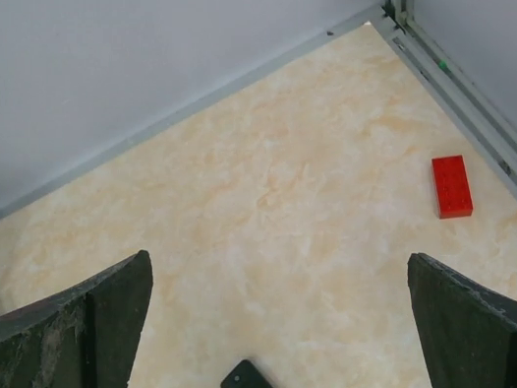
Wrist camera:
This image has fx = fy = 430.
Query: how far do I still have to push forward to be even with the remote control near (x=242, y=380)
A. 6 inches B. 4 inches C. 2 inches
Result: C
Query: The red toy brick near (x=447, y=166) on the left side of the tool?
A. Yes B. No
Result: B
Query: Is the gripper more to the left than the remote control near (x=242, y=380) is?
A. Yes B. No
Result: B
